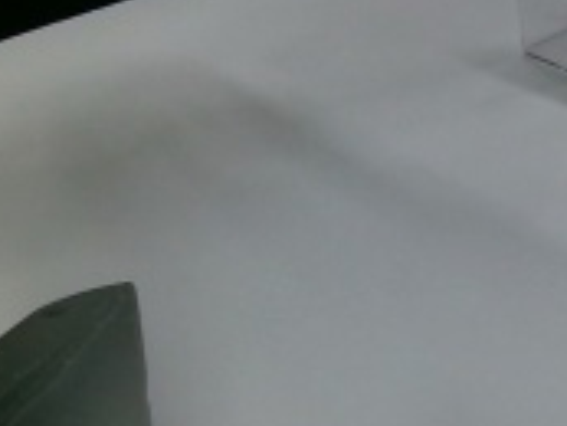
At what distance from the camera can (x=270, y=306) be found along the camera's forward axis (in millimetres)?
241

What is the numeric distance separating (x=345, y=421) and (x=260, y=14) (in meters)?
0.350

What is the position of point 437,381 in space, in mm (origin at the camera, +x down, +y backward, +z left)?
(47, -192, -43)

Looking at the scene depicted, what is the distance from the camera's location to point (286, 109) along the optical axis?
0.360m

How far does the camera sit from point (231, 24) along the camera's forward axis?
485 millimetres

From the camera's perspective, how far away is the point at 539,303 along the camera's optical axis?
0.667 feet

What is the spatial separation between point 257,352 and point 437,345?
0.187 ft

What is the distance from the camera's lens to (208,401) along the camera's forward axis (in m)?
0.214

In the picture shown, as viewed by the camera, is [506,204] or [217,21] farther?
[217,21]

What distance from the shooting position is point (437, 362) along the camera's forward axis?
19.7 centimetres

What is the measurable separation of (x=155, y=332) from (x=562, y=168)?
15.7 cm

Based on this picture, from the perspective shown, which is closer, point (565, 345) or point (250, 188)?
point (565, 345)

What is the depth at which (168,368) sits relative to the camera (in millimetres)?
231

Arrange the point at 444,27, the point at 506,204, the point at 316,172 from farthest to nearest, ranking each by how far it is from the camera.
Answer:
the point at 444,27, the point at 316,172, the point at 506,204

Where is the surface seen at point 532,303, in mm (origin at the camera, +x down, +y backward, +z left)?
(27, -204, -75)

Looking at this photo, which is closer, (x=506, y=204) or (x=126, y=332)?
(x=126, y=332)

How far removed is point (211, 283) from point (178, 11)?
32.3 centimetres

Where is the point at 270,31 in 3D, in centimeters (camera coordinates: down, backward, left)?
(-11.1, -45.5, 0.6)

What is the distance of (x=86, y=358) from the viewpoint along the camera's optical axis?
73 mm

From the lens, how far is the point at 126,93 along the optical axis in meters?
0.431

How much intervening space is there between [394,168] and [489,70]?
0.286ft

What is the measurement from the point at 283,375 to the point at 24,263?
0.472 ft

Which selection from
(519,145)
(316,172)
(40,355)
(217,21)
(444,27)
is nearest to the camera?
(40,355)
